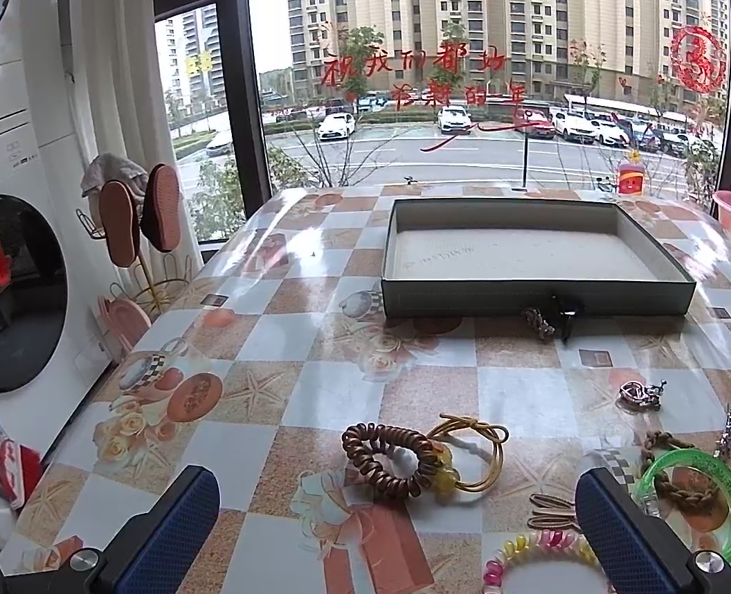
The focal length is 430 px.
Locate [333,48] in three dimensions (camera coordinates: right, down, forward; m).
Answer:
(-0.113, -0.797, 1.198)

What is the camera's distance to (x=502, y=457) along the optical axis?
214mm

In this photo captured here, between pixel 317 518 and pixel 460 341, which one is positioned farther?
pixel 460 341

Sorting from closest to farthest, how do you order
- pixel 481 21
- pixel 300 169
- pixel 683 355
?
1. pixel 683 355
2. pixel 481 21
3. pixel 300 169

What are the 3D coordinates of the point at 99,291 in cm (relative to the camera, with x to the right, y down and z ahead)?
(-86.4, -4.1, 119.7)

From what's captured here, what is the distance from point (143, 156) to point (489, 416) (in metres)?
1.363

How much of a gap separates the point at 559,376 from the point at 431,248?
225mm

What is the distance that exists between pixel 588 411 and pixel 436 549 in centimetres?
13.8

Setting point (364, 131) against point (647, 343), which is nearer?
point (647, 343)

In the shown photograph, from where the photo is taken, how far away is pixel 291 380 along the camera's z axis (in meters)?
0.302

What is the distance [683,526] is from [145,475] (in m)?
0.328

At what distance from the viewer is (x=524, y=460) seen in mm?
220

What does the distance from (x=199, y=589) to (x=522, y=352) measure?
0.879 feet

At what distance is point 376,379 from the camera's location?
29.5cm

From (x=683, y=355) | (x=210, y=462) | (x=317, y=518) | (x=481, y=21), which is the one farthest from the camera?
(x=481, y=21)

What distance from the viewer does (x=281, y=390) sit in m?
0.295

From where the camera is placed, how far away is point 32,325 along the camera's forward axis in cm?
90.6

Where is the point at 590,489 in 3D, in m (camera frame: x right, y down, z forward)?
(0.058, 0.048, 0.091)

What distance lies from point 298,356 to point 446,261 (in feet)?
0.623

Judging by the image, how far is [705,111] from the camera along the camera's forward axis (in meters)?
1.053

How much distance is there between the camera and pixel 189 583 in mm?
169

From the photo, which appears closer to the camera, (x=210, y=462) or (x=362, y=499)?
(x=362, y=499)

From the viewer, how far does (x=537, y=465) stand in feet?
0.706
